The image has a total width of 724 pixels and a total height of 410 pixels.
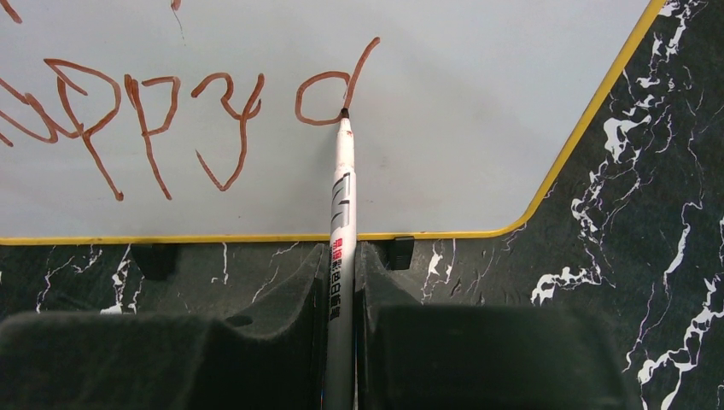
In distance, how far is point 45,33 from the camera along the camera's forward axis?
14.1 centimetres

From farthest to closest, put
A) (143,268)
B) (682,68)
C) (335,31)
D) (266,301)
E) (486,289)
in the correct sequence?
(682,68) > (486,289) > (143,268) > (335,31) > (266,301)

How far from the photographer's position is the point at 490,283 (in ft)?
0.92

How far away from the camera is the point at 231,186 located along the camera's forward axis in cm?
20.3

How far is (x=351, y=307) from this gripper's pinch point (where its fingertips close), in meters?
0.04

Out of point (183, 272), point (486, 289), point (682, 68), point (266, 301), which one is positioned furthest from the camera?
point (682, 68)

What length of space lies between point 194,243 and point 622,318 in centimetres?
33.3

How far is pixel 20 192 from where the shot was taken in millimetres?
194

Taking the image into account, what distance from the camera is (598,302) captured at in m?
0.29

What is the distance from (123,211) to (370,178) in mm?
142

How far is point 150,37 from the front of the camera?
0.14 meters

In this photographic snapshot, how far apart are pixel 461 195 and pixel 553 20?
0.10 metres

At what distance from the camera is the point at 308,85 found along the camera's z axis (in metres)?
0.16

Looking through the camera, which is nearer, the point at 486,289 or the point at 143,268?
the point at 143,268

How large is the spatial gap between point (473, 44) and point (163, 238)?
0.20 metres

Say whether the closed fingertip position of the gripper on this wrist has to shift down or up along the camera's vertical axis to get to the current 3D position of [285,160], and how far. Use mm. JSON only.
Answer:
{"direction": "up", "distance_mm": 43}

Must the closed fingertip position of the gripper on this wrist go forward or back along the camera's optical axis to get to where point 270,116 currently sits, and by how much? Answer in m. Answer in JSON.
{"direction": "forward", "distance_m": 0.025}

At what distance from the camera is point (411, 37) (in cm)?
15.3

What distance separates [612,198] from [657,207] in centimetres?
4.3

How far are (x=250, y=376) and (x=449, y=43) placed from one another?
5.89 inches

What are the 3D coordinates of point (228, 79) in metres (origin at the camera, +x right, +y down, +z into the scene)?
(-0.058, -0.056, 0.159)

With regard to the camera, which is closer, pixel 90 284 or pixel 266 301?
pixel 266 301

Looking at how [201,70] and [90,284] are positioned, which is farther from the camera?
[90,284]

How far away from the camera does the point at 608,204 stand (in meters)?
0.30

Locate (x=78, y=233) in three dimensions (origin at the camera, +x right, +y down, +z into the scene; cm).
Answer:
(-17.1, 1.5, 21.9)

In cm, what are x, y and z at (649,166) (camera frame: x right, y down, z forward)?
(24.7, -3.7, 31.5)

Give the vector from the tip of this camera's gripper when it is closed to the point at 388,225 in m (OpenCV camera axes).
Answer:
(0.024, -0.007, 0.087)
